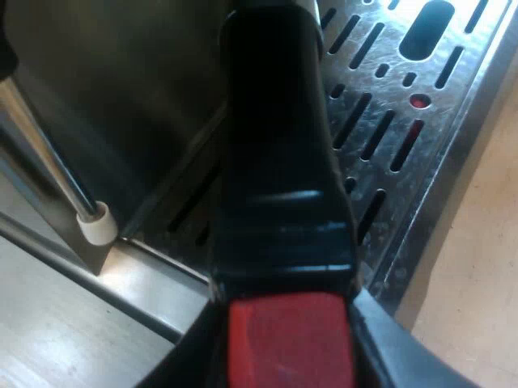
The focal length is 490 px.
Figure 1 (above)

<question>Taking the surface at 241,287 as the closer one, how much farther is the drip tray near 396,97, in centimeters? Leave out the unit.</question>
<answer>18.3</answer>
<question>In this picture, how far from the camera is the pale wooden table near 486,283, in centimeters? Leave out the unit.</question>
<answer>26.4</answer>
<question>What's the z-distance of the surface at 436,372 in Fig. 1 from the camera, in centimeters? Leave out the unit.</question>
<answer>7.6</answer>
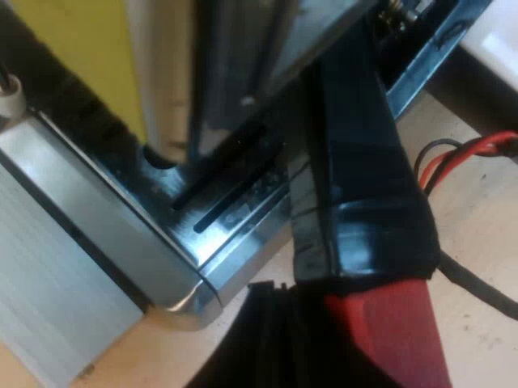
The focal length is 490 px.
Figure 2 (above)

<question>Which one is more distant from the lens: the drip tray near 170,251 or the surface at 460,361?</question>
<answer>surface at 460,361</answer>
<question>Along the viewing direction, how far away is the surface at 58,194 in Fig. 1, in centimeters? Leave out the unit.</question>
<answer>18.3</answer>
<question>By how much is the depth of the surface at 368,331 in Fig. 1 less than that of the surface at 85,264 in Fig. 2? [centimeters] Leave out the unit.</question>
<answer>13.6</answer>
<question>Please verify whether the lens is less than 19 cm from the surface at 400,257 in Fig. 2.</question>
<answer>Yes</answer>
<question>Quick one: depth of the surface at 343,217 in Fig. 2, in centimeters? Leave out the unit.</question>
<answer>9.7</answer>
